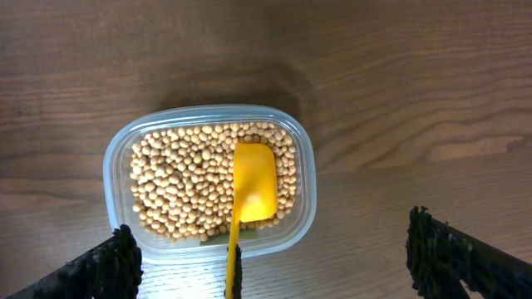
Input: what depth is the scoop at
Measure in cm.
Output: 21.1 cm.
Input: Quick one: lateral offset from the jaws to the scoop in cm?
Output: Left 0.8 cm.
